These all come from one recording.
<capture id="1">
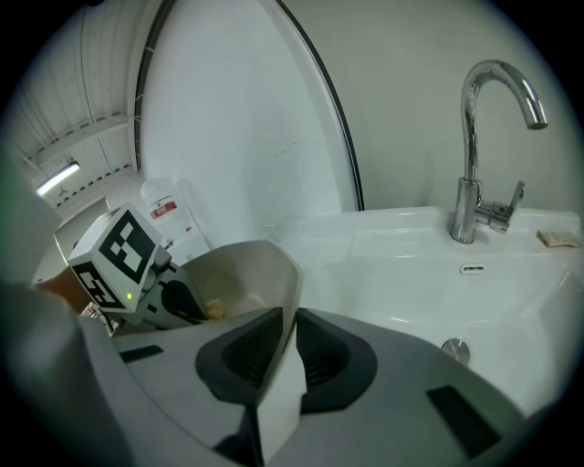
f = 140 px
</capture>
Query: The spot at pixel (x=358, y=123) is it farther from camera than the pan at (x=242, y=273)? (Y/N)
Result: Y
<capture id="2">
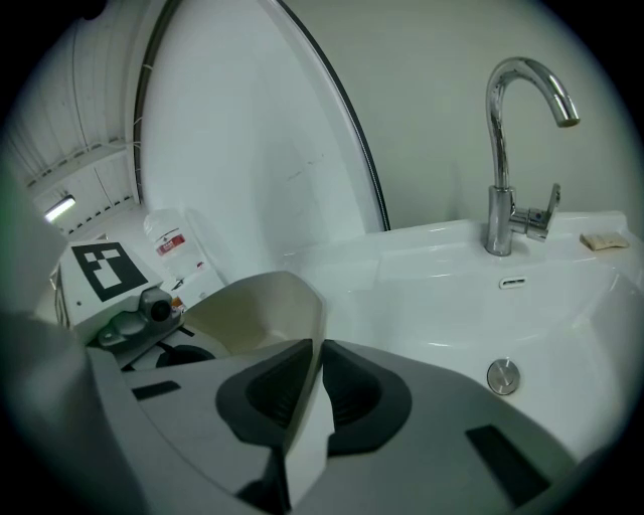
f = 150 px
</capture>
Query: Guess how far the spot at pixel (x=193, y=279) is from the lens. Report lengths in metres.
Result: about 0.742 meters
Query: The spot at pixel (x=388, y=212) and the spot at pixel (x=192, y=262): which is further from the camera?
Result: the spot at pixel (x=192, y=262)
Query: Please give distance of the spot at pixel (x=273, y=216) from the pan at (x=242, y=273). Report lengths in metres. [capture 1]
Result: about 0.253 meters
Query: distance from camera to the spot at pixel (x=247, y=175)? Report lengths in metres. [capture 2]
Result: about 0.399 meters
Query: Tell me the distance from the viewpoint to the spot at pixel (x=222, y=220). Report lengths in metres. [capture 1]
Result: about 0.651 meters
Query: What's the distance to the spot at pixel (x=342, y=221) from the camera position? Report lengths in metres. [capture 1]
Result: about 0.313 meters
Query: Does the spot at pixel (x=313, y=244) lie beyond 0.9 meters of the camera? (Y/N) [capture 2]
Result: N
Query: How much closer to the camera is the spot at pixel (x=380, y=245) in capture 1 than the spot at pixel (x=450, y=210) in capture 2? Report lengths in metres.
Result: 0.078 meters
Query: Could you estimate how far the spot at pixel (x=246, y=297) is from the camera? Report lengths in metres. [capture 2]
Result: about 0.242 meters
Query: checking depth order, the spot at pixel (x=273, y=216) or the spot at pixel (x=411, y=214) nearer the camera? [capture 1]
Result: the spot at pixel (x=411, y=214)
